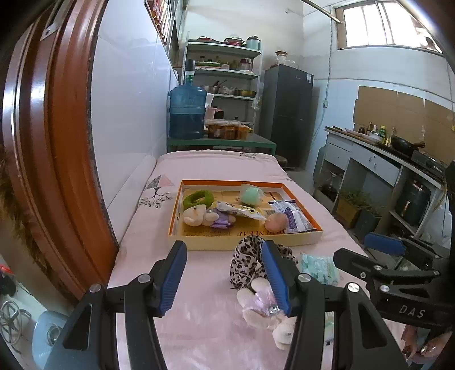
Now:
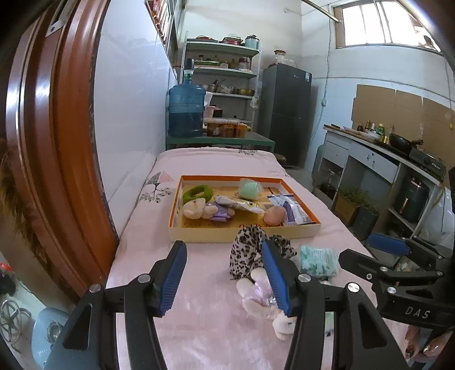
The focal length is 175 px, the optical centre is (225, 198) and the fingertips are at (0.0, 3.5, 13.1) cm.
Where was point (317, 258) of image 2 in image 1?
[318, 267]
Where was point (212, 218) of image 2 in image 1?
[213, 225]
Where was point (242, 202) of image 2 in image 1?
[243, 209]
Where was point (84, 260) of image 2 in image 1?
[82, 265]
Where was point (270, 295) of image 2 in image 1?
[270, 305]
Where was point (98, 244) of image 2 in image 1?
[97, 249]
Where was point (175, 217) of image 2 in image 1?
[175, 223]
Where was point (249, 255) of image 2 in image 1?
[250, 265]
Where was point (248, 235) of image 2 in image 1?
[249, 245]
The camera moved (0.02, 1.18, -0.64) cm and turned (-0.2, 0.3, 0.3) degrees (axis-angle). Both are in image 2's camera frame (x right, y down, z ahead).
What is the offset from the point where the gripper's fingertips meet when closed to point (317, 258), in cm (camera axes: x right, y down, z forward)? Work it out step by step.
Match in image 1: (318, 267)
Lens distortion: too large to triangulate
Depth by eye ≈ 24.7 cm
Right of the camera ≈ 15.1 cm
Down from the camera ≈ 9.8 cm
Offset = (right, down, depth) − fingertips = (15.1, 9.8, 24.7) − (0.0, 3.5, 13.1) = (15.1, 6.3, 11.6) cm
Between the fingers? no
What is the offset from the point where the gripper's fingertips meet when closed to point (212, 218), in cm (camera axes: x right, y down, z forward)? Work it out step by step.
Match in image 1: (213, 225)
Lens distortion: small
With the camera's turn undone = (213, 225) rotated by (0.2, -0.3, -0.3) degrees = (212, 224)
Parallax in y = 224 − 218 = 6 px, too small to triangulate
Depth by eye ≈ 34.3 cm
Right of the camera = (x − centre x) × depth / focal length = (212 − 225) × 34.3 / 175 = -2.5 cm
Down from the camera = (y − centre y) × depth / focal length = (218 − 198) × 34.3 / 175 = 3.9 cm
Offset = (right, down, depth) − fingertips = (-2.5, 3.9, 34.3) − (0.0, 3.5, 13.1) = (-2.5, 0.4, 21.2) cm
Between the fingers? no
